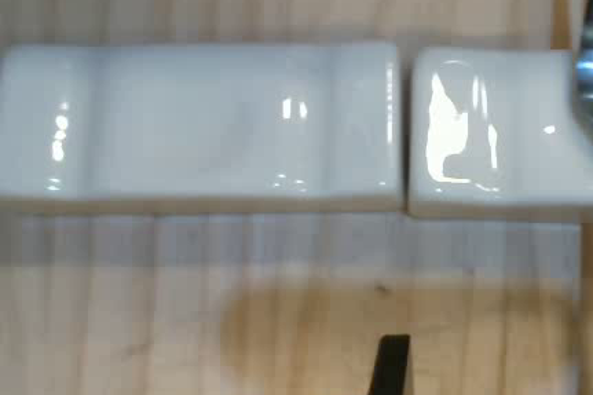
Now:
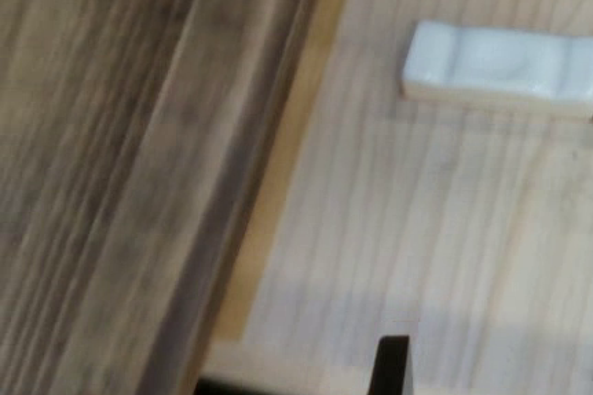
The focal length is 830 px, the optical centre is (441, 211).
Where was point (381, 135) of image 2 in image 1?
out of view
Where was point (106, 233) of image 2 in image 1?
out of view
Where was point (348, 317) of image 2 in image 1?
out of view
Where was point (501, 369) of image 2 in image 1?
out of view
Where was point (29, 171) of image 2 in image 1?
out of view
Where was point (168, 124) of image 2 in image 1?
out of view
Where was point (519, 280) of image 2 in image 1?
out of view
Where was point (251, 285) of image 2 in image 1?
out of view
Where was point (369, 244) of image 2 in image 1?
out of view
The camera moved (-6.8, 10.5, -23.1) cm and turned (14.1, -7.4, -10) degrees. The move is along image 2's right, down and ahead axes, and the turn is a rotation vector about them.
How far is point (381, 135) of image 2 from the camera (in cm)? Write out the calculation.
Match in image 1: out of view, so can't triangulate
Depth: about 46.3 cm
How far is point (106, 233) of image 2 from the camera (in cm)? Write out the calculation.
Match in image 1: out of view, so can't triangulate
Depth: about 34.0 cm
